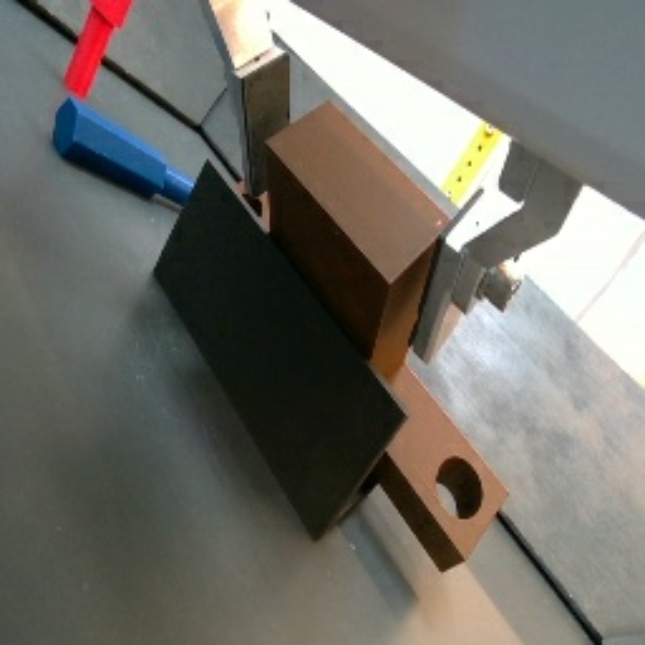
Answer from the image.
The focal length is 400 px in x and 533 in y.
Q1. I'd like the distance from the camera to the spot at pixel x=255, y=104.
a) 3.1 cm b) 13.9 cm c) 6.6 cm d) 1.5 cm
A1. b

Q2. What's nearer the camera in this picture, the spot at pixel x=175, y=210 or the spot at pixel x=570, y=253?
a) the spot at pixel x=175, y=210 b) the spot at pixel x=570, y=253
A2. a

Q3. distance from the spot at pixel x=570, y=253 to the spot at pixel x=520, y=510?
a) 29.6 cm b) 60.2 cm
A3. a

Q4. Relative to the spot at pixel x=298, y=598, how far back does the spot at pixel x=217, y=132 sit?
a) 92.2 cm b) 59.1 cm c) 37.8 cm
A4. c

Q5. Report the point-to-point distance between the spot at pixel x=217, y=132 and the spot at pixel x=298, y=598.
a) 78.0 cm b) 46.6 cm c) 130.5 cm
A5. b

Q6. What's the camera's distance to the spot at pixel x=520, y=510?
a) 21.1 cm b) 31.9 cm
A6. b

